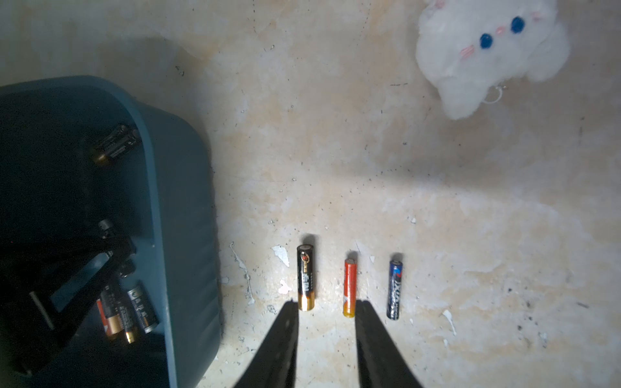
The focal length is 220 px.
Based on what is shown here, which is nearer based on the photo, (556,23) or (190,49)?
(556,23)

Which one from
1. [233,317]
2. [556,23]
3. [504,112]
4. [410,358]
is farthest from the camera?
[233,317]

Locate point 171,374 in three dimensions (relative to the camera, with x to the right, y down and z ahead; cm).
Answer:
(-9.2, 11.0, 13.8)

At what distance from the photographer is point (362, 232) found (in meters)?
0.177

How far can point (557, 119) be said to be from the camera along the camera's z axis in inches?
5.79

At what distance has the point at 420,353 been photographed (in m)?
0.177

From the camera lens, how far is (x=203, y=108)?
0.192 meters

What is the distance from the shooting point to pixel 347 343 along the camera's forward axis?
188 millimetres

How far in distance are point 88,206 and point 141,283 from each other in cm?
8.8

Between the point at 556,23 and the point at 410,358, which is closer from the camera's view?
the point at 556,23

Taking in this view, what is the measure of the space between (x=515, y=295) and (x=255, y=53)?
0.266 metres

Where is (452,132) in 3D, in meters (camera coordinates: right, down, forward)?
(0.100, -0.040, 0.159)

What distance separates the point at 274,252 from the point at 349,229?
68 mm

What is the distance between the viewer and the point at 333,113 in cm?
17.3

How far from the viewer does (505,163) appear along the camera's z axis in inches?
6.09

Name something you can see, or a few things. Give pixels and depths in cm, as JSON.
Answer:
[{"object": "black-gold battery", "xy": [306, 282], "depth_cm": 17.5}, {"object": "white plush", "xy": [487, 50], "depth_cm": 11.9}]

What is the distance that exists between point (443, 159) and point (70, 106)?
0.283 m

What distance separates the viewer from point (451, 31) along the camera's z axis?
121 mm
